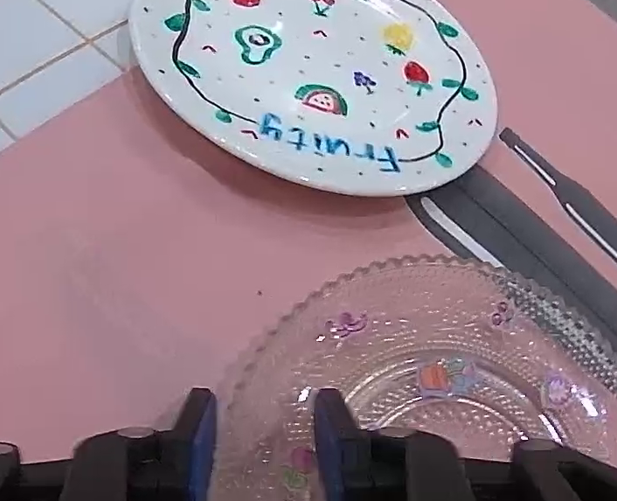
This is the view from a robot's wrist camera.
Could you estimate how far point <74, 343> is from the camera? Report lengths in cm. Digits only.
16.8
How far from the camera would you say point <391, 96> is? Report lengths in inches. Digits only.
9.7
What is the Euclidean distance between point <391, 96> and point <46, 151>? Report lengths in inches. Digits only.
5.1
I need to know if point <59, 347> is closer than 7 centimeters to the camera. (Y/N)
N
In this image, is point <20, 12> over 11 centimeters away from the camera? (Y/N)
Y
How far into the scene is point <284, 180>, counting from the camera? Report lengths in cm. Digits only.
21.8
